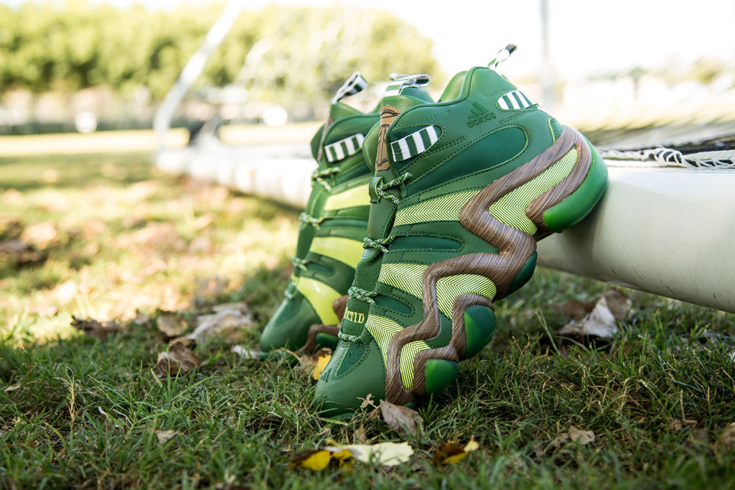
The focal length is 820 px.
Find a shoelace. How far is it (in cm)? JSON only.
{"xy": [378, 241], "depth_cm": 66.6}
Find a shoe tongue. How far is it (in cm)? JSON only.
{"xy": [400, 105], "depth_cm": 68.0}
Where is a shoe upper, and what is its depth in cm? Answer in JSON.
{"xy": [431, 220], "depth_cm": 65.6}
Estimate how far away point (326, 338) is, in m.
0.767
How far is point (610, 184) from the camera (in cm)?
70.6
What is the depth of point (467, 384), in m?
0.677
